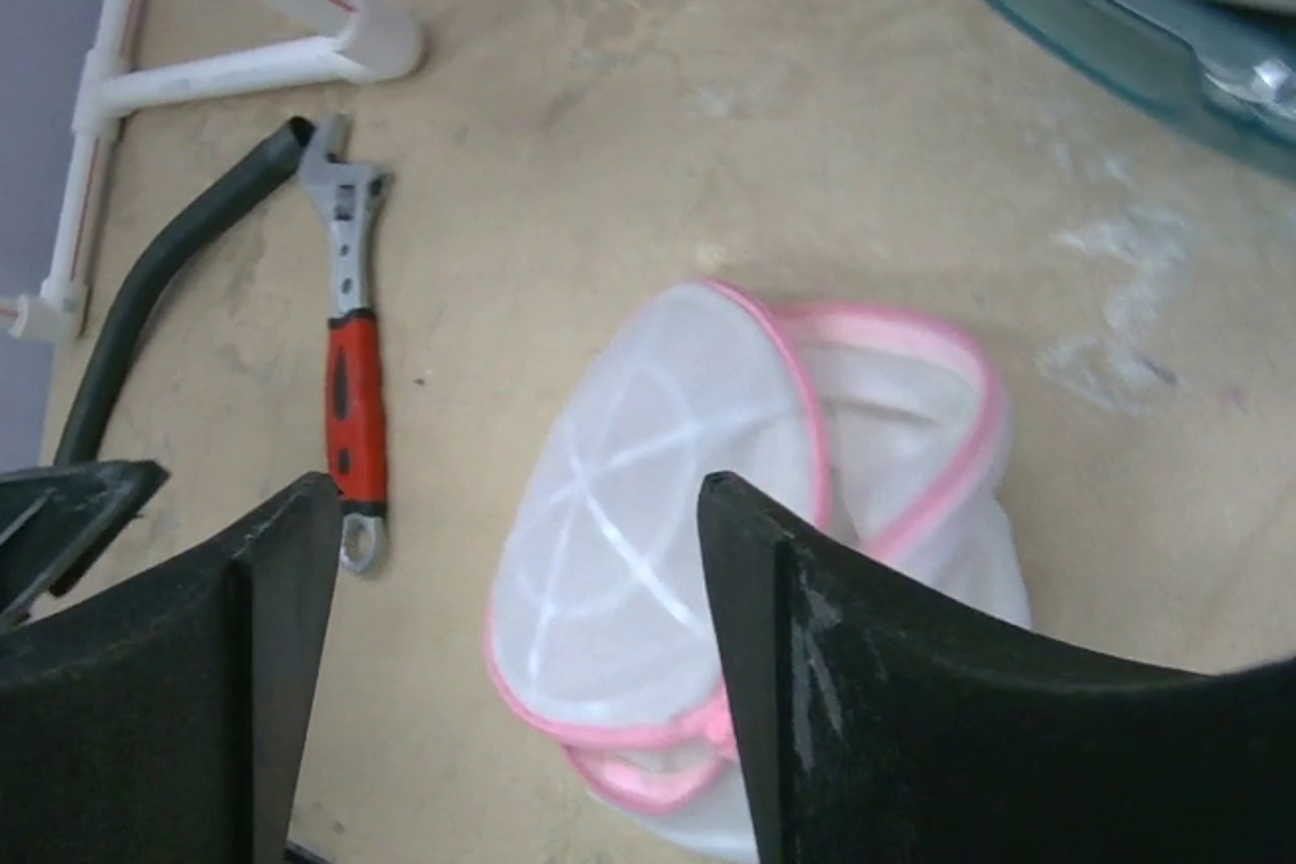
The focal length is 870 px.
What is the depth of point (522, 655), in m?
0.29
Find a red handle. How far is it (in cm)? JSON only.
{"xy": [355, 427], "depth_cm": 43.5}
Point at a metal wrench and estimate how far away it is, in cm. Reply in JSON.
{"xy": [345, 186], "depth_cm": 46.8}
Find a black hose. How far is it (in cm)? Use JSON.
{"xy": [261, 172], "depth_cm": 51.6}
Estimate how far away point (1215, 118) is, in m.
0.17
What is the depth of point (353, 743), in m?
0.43
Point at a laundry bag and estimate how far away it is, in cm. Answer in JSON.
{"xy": [837, 401], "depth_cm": 25.8}
